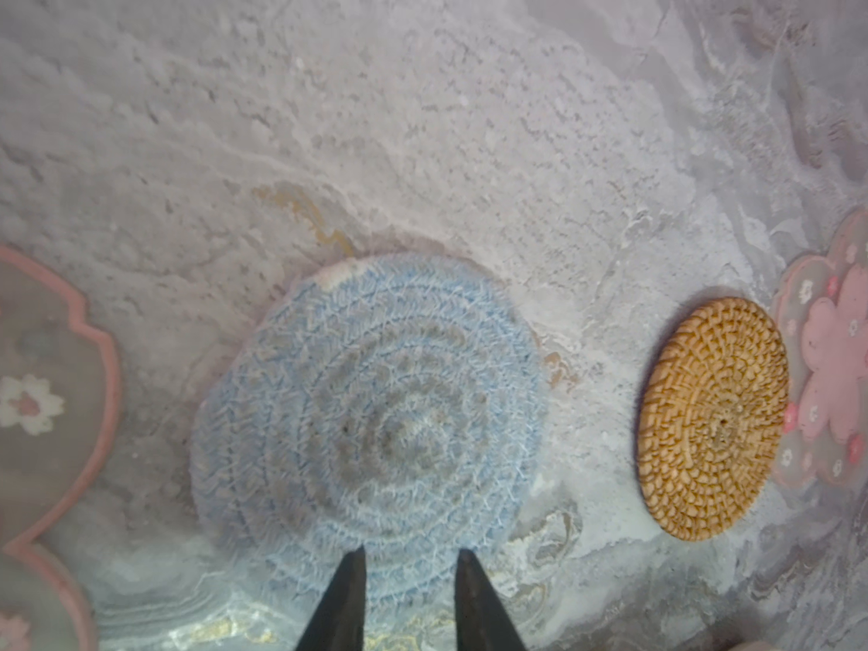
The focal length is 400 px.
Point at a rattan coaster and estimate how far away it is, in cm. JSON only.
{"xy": [714, 404], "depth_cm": 18.1}
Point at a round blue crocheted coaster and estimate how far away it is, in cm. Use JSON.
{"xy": [366, 433], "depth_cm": 11.1}
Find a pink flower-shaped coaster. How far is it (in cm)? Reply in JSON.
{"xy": [839, 318], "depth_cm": 22.6}
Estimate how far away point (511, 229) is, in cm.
13.1
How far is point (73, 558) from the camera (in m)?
0.091
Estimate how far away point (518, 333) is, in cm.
12.9
